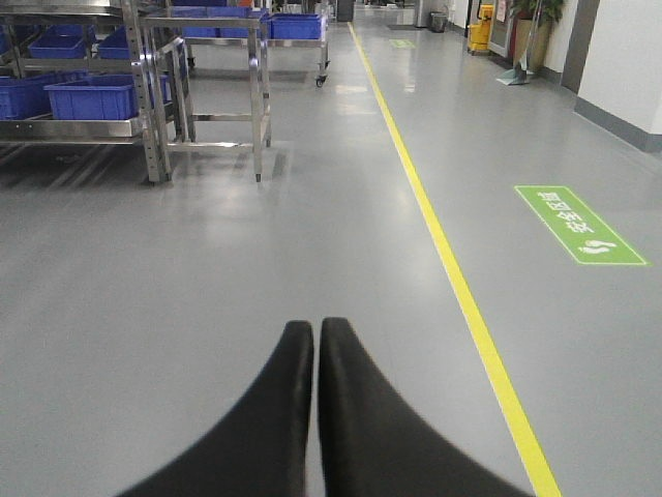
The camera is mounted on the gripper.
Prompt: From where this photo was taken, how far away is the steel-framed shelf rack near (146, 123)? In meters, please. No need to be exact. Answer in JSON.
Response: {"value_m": 2.4}

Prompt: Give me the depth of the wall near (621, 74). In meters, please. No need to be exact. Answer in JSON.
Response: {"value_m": 3.4}

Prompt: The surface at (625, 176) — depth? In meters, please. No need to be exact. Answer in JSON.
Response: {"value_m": 2.8}

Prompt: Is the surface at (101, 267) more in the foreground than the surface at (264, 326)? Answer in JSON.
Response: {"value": false}

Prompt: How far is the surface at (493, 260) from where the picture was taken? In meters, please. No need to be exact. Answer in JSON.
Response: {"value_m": 2.0}

